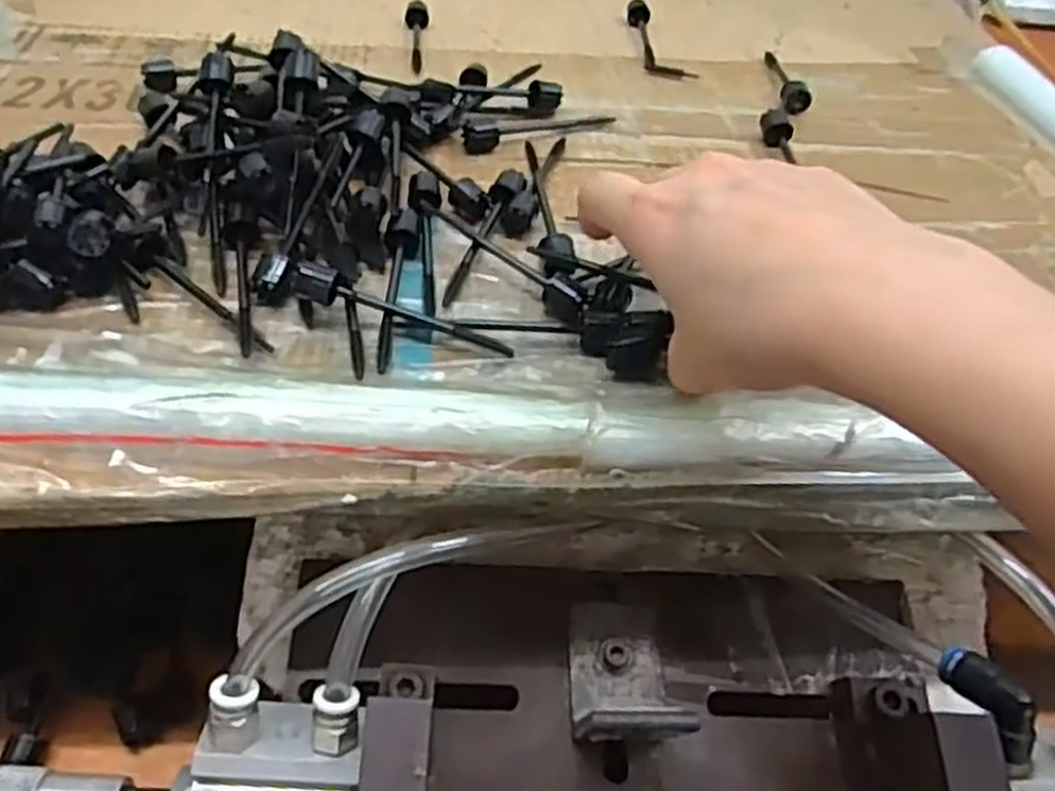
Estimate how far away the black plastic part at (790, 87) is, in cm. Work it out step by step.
Edges: (772, 51), (796, 116)
Actual size ≈ 4.1 cm
Size in the image = √((796 − 772)² + (116 − 51)²) = 69 px
Focal length ≈ 850 px
Distance = focal length × actual size / size in the image = 850 × 4.1 / 69 = 50.5 cm
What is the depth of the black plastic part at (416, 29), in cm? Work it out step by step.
Edges: (416, 0), (416, 75)
Actual size ≈ 4.7 cm
Size in the image = 75 − 0 = 75 px
Distance = focal length × actual size / size in the image = 850 × 4.7 / 75 = 53.3 cm
